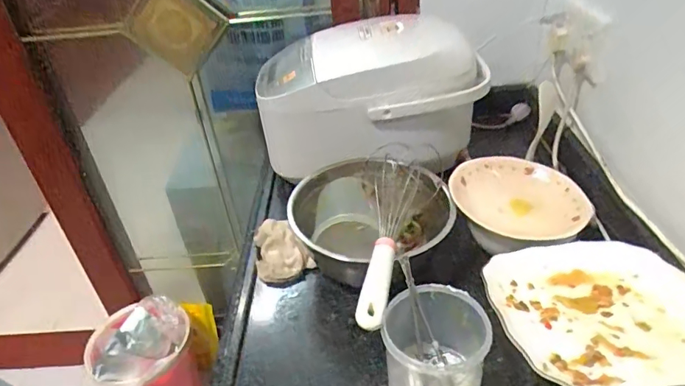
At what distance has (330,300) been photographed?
2.045 feet

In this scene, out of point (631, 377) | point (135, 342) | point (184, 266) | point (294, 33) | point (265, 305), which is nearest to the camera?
point (631, 377)

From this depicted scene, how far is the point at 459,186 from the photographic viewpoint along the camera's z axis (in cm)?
64.4

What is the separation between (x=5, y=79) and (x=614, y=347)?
1197 mm

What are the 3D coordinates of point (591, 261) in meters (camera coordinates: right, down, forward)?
(0.277, 0.076, 0.538)

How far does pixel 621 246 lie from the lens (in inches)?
21.34

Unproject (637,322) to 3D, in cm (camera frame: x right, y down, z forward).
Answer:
(28.1, 12.3, 46.2)

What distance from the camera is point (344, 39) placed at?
0.76 m

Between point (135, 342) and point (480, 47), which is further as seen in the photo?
point (135, 342)

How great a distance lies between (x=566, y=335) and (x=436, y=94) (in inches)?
15.00

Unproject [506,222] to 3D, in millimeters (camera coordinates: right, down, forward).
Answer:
(209, 37, 619)

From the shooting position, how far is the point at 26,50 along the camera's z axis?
3.195ft

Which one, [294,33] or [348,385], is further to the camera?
[294,33]

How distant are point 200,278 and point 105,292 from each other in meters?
0.29

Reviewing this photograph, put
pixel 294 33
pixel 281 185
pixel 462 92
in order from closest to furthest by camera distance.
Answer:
pixel 462 92 → pixel 281 185 → pixel 294 33

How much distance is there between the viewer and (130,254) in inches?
49.67

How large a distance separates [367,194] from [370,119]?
0.14 m

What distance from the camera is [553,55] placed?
0.81 meters

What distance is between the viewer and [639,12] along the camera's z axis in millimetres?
677

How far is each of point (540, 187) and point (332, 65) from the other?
0.34 meters

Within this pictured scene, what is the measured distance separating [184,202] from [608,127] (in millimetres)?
1129

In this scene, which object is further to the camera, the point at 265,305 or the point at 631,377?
the point at 265,305

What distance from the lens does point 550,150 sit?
2.588 ft
